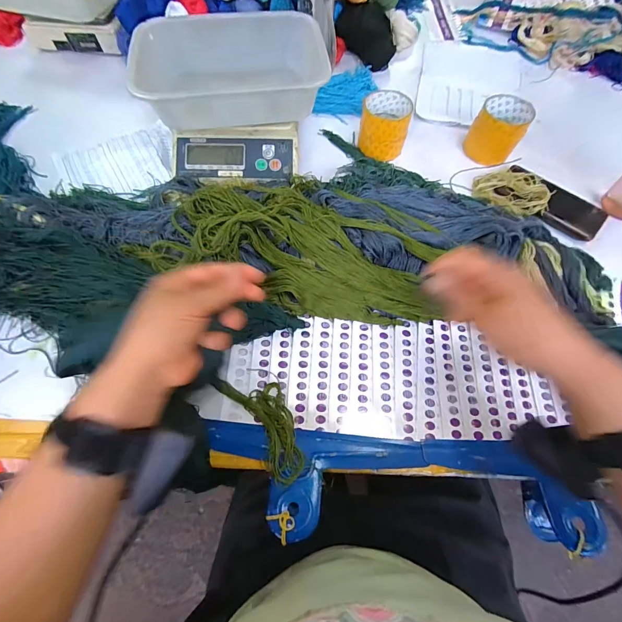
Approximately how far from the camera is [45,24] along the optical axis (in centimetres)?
66.0

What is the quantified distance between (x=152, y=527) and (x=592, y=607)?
43.61 inches

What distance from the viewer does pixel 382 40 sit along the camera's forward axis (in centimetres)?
69.7

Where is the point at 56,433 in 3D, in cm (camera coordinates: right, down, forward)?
(-18.3, 8.8, 23.4)

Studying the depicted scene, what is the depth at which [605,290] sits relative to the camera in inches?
17.82

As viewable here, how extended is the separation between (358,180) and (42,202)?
464 mm

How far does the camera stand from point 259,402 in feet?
1.272

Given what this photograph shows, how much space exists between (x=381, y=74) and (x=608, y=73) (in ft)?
1.618

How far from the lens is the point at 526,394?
40.2 centimetres

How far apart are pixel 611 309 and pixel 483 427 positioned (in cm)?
26.0

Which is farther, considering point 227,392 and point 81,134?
point 81,134

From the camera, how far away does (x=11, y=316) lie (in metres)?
0.431

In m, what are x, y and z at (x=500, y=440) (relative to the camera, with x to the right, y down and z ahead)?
(0.219, 0.150, 0.379)

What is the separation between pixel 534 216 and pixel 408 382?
1.191 ft

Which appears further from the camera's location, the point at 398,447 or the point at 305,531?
the point at 398,447

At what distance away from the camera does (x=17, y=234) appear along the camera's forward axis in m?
0.437

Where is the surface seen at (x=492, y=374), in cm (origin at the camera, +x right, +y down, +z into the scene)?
(22.8, 8.0, 41.2)

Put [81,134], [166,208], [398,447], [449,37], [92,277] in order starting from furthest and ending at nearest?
1. [449,37]
2. [81,134]
3. [166,208]
4. [92,277]
5. [398,447]

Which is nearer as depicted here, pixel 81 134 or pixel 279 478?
pixel 279 478

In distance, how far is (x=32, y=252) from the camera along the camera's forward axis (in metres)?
0.435

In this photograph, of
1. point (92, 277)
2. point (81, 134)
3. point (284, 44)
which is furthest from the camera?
point (81, 134)

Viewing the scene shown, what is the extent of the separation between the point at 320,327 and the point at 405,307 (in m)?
0.114

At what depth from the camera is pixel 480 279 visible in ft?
0.923
